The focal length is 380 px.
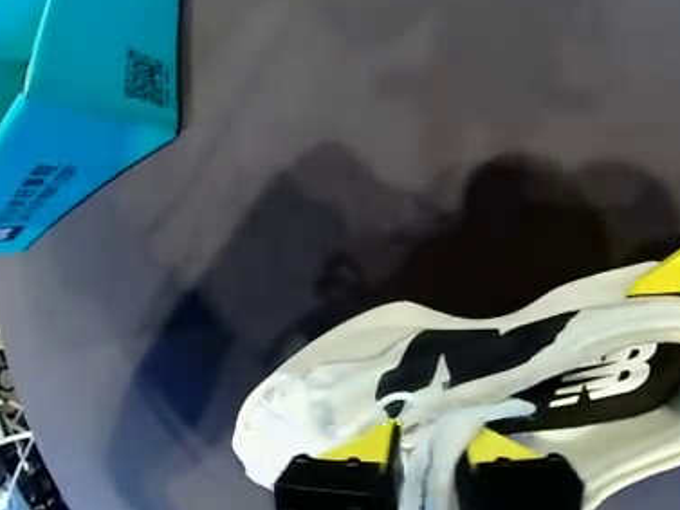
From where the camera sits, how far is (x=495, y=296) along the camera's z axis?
0.202 metres

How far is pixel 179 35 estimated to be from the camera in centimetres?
27.1

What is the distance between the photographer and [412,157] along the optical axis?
21.3cm

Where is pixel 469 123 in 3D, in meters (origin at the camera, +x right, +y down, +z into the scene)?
(0.071, -0.077, 0.200)

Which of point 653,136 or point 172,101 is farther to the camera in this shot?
point 172,101

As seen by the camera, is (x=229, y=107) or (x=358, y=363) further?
(x=229, y=107)

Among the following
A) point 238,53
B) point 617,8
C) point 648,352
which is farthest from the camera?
point 238,53

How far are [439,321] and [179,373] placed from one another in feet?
0.723

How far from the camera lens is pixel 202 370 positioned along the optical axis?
28.0 centimetres

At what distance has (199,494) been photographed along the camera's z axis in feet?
1.000

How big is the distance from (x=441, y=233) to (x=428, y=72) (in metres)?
0.098

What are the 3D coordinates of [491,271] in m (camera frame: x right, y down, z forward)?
(0.085, 0.009, 0.202)

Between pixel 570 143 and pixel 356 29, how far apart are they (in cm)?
15.3

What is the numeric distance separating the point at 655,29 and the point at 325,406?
0.303 meters

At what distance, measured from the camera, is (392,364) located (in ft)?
0.573

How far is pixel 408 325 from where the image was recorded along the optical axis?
0.654 ft

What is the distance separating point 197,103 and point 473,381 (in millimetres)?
266

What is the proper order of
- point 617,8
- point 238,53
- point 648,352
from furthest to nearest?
point 238,53, point 617,8, point 648,352

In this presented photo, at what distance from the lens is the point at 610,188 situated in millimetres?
174

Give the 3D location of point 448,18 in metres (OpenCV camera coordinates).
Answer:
(0.058, -0.149, 0.199)

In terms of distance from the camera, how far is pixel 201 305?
0.273m

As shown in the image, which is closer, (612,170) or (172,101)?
(612,170)

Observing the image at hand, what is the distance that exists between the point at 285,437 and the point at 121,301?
0.220m
